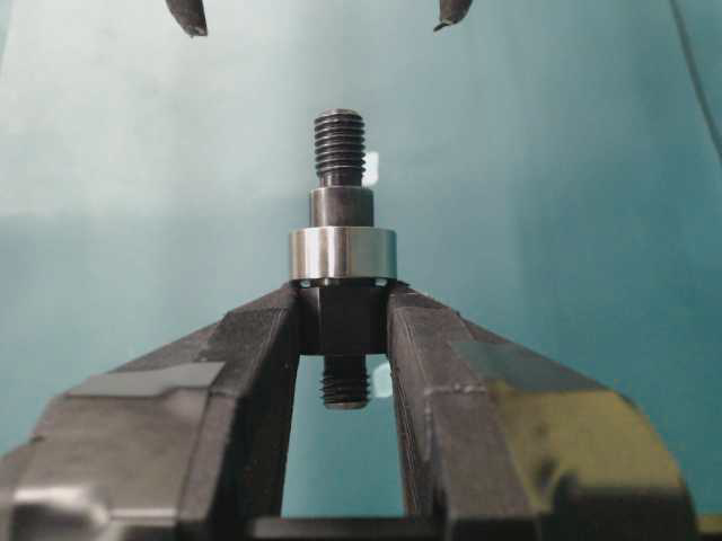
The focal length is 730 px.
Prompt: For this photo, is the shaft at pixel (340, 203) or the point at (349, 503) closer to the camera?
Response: shaft at pixel (340, 203)

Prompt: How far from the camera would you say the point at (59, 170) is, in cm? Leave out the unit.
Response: 34.1

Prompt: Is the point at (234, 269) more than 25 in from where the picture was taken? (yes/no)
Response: No

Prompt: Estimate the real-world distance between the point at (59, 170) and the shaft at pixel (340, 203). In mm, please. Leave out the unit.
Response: 230

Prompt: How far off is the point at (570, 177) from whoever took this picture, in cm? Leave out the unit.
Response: 30.9

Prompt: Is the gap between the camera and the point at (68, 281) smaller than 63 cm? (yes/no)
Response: Yes

